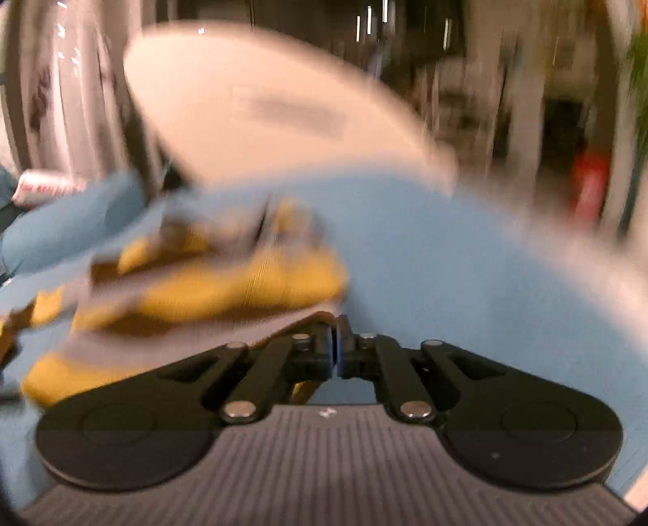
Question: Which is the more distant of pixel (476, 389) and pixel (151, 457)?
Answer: pixel (476, 389)

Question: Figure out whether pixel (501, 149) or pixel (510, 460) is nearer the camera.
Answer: pixel (510, 460)

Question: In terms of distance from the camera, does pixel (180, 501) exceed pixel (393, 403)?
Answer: no

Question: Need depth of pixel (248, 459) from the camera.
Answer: 4.5 centimetres

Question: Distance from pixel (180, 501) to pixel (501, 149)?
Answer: 374.1 centimetres

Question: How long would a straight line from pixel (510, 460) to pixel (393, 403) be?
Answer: 2.9 centimetres

